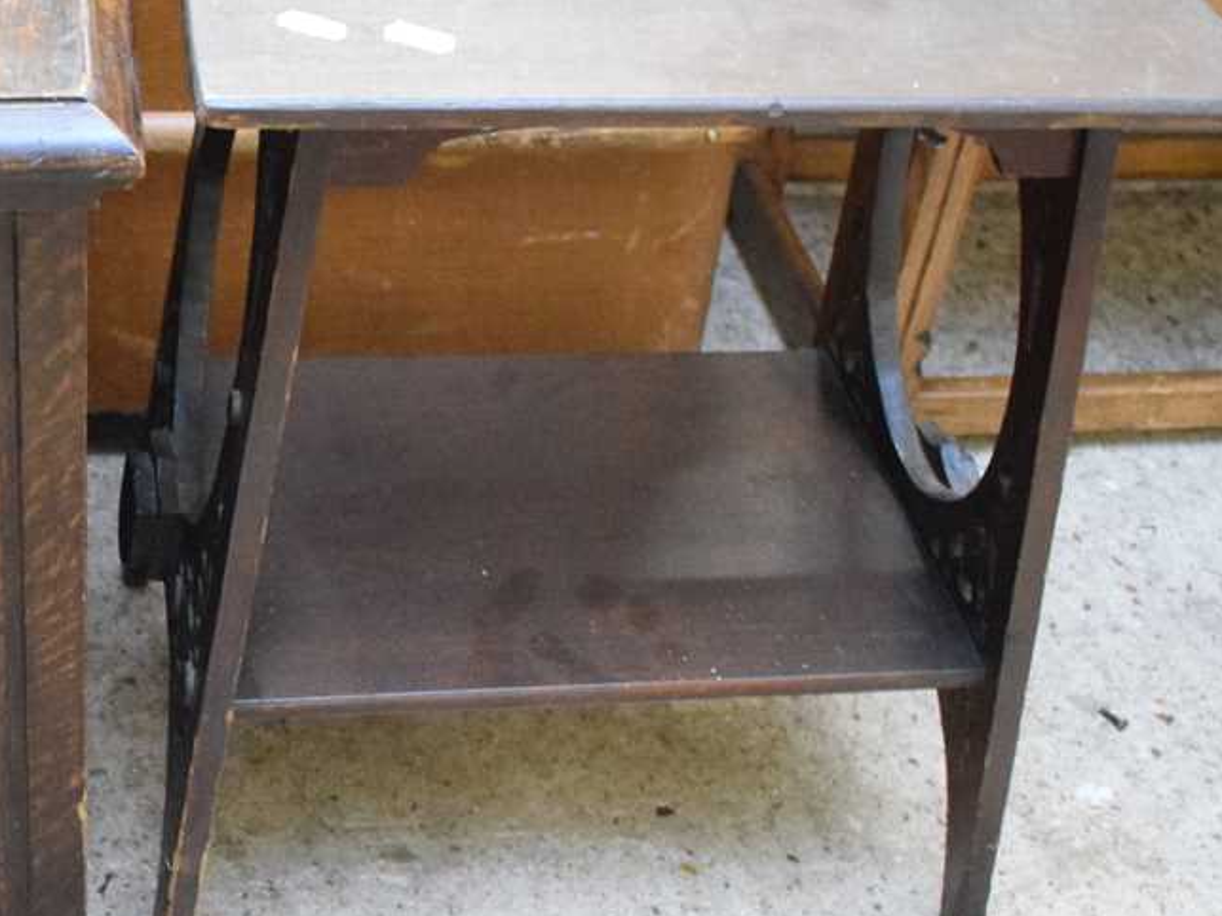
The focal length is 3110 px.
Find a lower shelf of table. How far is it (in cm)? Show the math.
Pixel: (588, 540)
Endpoints: (274, 534), (918, 552)
Size in pixels = sqrt((918 - 274)**2 + (552 - 534)**2) = 644 px
Real size ~ 33.0 cm
Distance from the camera = focal length * real size / size in pixels = 3110 * 33.0 / 644 = 159.4 cm
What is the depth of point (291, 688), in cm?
149.4
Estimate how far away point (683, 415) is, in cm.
169.0
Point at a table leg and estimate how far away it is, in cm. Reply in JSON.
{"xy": [234, 525], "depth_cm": 141.8}
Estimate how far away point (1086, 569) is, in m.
1.90
